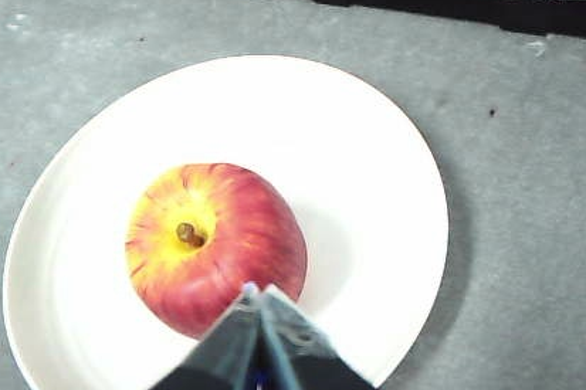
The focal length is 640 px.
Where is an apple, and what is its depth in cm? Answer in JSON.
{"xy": [213, 229], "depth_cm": 23.4}
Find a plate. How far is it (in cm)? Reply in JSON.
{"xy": [352, 165], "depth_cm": 30.3}
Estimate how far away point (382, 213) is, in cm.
28.4
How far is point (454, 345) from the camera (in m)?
0.257
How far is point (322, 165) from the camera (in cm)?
31.3
